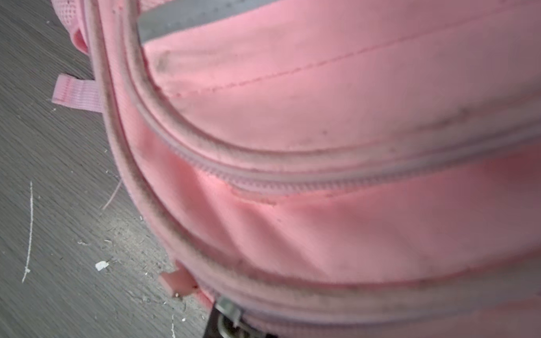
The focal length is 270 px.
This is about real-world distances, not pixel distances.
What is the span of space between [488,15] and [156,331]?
0.817 feet

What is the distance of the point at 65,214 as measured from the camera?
0.213 m

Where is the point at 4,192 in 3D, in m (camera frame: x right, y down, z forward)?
(-0.241, 0.020, 0.216)

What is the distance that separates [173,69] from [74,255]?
0.706ft

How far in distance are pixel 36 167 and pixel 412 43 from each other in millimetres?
288

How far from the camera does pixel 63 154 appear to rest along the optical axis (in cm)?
21.5

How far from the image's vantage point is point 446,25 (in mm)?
71

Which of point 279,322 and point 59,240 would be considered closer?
point 279,322

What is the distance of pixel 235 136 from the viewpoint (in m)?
0.072

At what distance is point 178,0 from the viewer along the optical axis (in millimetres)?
76

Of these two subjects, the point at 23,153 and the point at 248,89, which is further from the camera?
the point at 23,153

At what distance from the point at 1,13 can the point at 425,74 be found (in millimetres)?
367

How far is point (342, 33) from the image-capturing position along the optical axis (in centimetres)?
7.0

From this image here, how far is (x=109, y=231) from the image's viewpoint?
0.211 meters

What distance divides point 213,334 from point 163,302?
0.161 m

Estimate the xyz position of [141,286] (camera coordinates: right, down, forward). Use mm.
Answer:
(-103, 86, 208)

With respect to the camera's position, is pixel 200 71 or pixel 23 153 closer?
pixel 200 71

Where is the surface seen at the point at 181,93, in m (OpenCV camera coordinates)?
(-0.026, -0.021, 0.073)

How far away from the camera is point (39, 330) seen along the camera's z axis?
0.686ft

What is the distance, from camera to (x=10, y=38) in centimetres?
22.2
